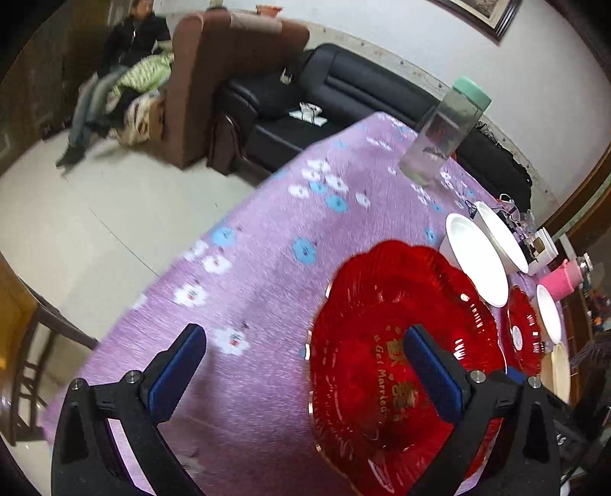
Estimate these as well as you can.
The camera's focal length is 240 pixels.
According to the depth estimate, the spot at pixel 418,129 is 44.0 inches from the camera.
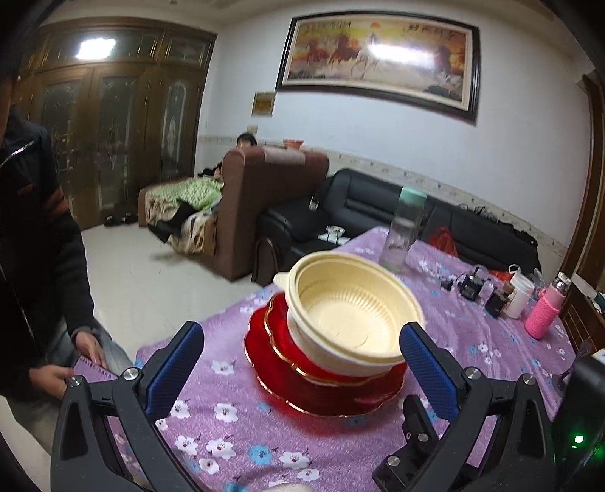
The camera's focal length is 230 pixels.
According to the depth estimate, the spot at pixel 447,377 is 2.5 inches from the camera.
